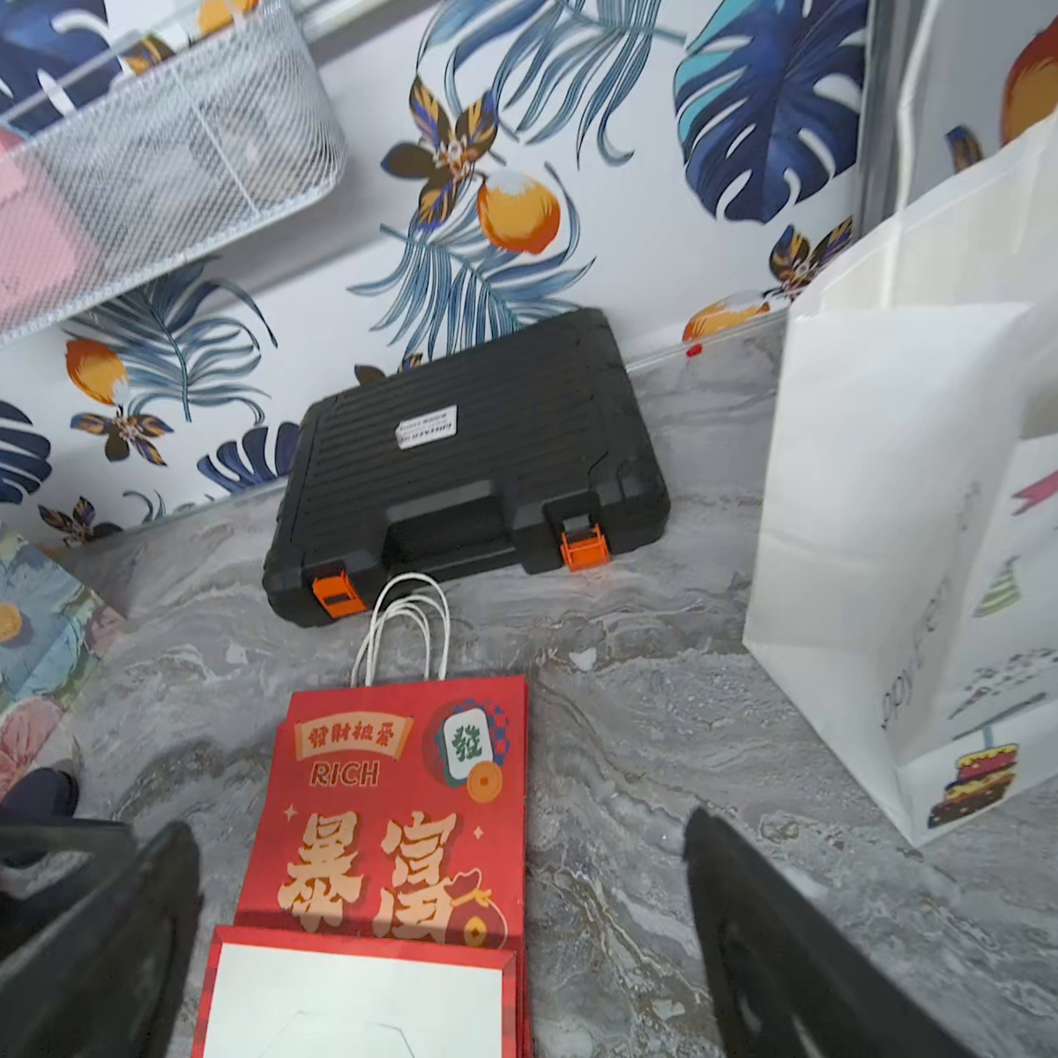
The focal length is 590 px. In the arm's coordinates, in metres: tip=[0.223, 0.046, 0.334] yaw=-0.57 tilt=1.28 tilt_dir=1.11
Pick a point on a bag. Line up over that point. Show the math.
Bag: at (1041, 504)
Where the gripper would land: below the image
Gap right in the image ≈ 0.164 m
Gap up in the image ≈ 0.102 m
Image right, in the arm's axes = (cos(yaw), sin(yaw)) = (cos(-0.57), sin(-0.57)) = (0.842, -0.540)
Image up, in the arm's axes = (-sin(yaw), cos(yaw)) = (0.540, 0.842)
Move = gap right × image right + gap up × image up = 0.164 × (0.842, -0.540) + 0.102 × (0.540, 0.842) = (0.193, -0.003) m
New position = tip + move = (0.223, 0.046) + (0.193, -0.003) = (0.416, 0.043) m
Length of the move = √(0.193² + (-0.003)²) = 0.193 m
Already lined up (within 0.02 m)? 0.193 ≥ 0.02, so no
